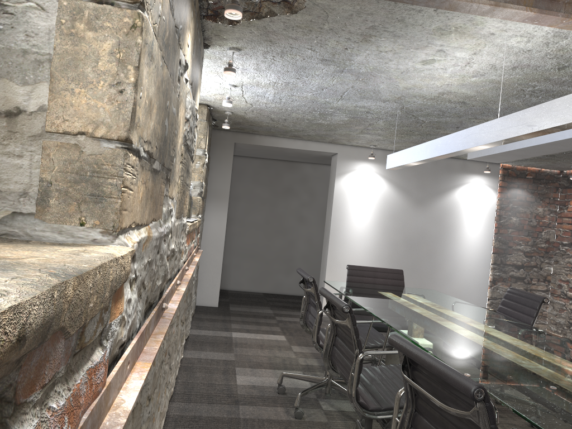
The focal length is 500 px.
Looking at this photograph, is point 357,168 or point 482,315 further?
point 357,168

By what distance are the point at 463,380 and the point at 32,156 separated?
1060 mm

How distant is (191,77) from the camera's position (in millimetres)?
2336

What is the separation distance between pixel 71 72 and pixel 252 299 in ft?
19.7

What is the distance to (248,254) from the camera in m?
7.43

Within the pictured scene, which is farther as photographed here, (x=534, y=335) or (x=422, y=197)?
(x=422, y=197)

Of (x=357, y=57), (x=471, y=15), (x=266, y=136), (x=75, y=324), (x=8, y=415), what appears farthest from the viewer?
(x=266, y=136)

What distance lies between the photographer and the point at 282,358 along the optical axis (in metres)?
4.11

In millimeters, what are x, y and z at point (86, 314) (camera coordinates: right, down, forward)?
(-276, 138, 687)

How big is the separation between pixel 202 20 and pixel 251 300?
4678 millimetres

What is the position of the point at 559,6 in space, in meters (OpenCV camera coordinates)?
(1.10, -0.84, 1.99)

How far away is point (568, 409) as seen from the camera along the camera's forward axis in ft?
4.59

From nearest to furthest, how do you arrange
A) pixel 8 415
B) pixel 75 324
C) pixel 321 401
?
pixel 8 415
pixel 75 324
pixel 321 401

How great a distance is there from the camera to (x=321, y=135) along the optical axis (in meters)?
5.72

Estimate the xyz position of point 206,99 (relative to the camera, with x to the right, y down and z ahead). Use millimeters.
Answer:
(-705, -1029, 4417)

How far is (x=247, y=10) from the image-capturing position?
8.02 ft

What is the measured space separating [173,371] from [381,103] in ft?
8.25

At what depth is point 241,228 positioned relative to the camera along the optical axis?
24.3ft

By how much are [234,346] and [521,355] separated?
2797mm

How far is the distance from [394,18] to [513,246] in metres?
4.52

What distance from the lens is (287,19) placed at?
2.47 metres

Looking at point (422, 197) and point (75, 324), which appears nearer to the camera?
point (75, 324)

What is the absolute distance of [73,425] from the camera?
658mm
